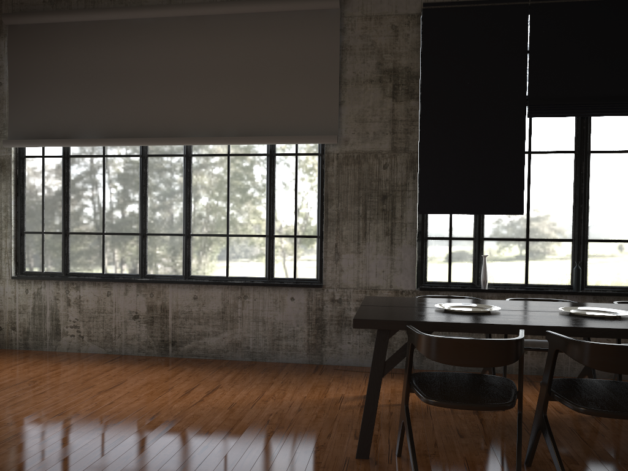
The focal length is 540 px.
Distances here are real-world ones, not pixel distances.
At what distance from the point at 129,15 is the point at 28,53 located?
1.53 m

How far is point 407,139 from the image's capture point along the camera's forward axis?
657 cm

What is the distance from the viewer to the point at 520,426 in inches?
140

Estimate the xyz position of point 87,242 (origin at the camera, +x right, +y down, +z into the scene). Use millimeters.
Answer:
(-3057, -141, 7332)

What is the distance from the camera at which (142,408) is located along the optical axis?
16.3 feet

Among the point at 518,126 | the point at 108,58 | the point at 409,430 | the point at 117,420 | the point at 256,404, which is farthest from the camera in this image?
the point at 108,58

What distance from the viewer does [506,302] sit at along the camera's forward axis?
5.11 metres

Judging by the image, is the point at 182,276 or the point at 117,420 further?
the point at 182,276

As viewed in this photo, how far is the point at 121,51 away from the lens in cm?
703

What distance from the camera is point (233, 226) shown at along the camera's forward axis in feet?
23.0

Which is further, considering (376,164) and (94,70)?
(94,70)

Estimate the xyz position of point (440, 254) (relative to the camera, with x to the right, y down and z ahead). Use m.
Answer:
(1.54, 0.02, 6.64)

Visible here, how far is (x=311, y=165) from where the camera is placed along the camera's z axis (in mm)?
6853

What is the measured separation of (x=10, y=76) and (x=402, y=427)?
6.85 meters

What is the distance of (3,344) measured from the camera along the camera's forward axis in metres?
7.44

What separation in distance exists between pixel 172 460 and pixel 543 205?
16.4 feet

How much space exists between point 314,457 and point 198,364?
3138mm

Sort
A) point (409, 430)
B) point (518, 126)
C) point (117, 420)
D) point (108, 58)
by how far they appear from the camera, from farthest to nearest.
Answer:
point (108, 58) > point (518, 126) > point (117, 420) > point (409, 430)

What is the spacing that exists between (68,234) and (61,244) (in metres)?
0.18

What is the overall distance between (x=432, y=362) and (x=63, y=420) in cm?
407

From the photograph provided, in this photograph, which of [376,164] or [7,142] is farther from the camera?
[7,142]

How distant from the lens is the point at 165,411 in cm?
487

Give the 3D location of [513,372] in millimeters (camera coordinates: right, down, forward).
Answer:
(2361, 1418, 6449)
